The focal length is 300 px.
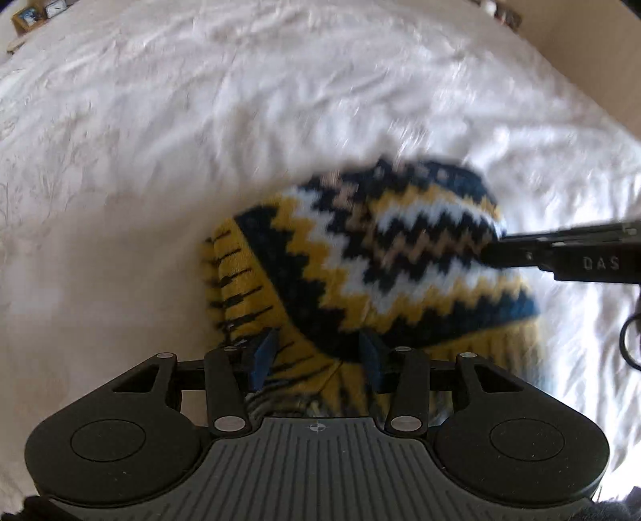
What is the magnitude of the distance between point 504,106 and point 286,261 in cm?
45.0

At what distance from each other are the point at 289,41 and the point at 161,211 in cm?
30.5

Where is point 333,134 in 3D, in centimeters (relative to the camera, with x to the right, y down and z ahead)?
(1.6, -12.0, 25.1)

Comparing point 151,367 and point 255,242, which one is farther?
point 255,242

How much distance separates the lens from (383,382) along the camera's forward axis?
0.299ft

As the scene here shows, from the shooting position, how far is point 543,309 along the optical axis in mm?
203

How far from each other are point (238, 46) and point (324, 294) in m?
0.354

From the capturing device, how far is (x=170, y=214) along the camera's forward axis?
18.1 cm

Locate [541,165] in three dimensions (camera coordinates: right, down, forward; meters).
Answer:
(0.298, -0.133, 0.293)

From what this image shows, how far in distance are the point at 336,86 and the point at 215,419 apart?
32.7 centimetres

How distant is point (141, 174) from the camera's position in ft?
0.618

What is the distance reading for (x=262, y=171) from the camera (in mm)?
207

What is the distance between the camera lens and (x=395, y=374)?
0.090 metres

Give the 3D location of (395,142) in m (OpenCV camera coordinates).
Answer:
(0.075, -0.118, 0.259)

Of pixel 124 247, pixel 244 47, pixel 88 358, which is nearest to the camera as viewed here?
pixel 88 358

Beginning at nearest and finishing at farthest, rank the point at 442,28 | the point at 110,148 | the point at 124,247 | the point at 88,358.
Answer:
the point at 88,358 < the point at 124,247 < the point at 110,148 < the point at 442,28

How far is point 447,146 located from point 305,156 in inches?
6.08

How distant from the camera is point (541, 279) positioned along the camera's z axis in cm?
21.9

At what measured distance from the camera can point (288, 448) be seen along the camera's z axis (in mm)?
54

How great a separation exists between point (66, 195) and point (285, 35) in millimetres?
349

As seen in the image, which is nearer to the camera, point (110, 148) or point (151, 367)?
point (151, 367)

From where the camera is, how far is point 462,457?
46mm

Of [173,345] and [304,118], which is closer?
[173,345]
